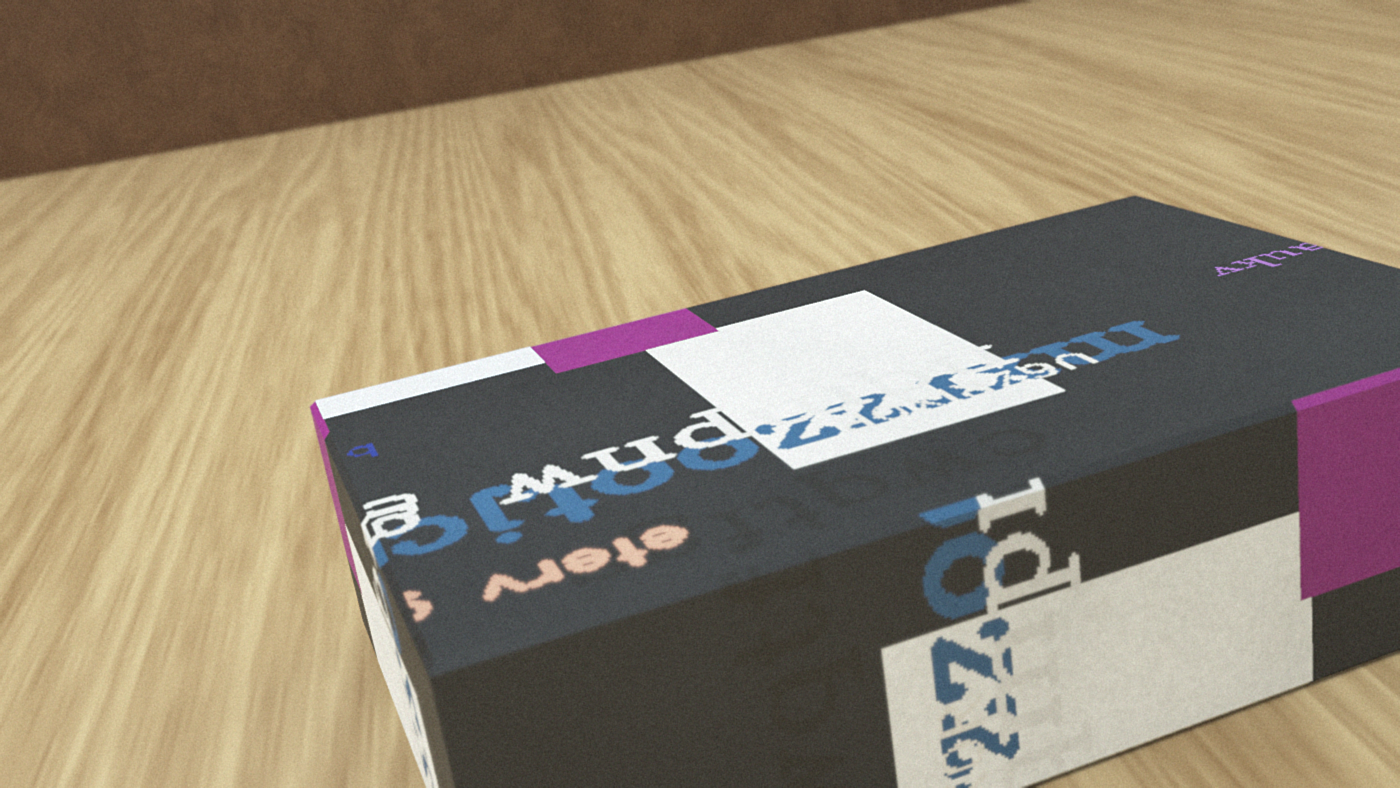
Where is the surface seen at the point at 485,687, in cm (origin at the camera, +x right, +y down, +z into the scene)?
(-1.7, 2.4, 12.8)

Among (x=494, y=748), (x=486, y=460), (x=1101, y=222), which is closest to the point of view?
(x=494, y=748)

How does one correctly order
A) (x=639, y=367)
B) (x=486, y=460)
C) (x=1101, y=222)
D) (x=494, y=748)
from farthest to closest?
1. (x=1101, y=222)
2. (x=639, y=367)
3. (x=486, y=460)
4. (x=494, y=748)

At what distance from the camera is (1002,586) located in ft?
0.47

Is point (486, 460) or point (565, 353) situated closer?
point (486, 460)

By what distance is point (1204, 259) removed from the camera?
0.19 metres

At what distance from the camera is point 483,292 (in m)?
0.35

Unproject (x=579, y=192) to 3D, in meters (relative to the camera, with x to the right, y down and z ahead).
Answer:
(-0.033, -0.055, 0.429)

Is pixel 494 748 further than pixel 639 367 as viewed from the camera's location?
No

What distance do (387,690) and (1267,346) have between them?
0.350 feet

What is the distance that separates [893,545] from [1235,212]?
21.1 centimetres

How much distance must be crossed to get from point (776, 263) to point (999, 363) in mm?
167

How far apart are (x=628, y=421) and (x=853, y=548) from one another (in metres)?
0.04

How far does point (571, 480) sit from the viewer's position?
157 millimetres

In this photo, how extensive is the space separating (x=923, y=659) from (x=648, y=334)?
69mm

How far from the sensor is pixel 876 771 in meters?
0.14

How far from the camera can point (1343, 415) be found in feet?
0.50

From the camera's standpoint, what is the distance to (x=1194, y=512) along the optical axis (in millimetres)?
148

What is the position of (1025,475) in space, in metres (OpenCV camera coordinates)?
(0.029, 0.007, 0.143)

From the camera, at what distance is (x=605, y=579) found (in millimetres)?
136

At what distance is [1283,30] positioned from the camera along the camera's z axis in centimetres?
50.1

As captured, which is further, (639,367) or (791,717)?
(639,367)
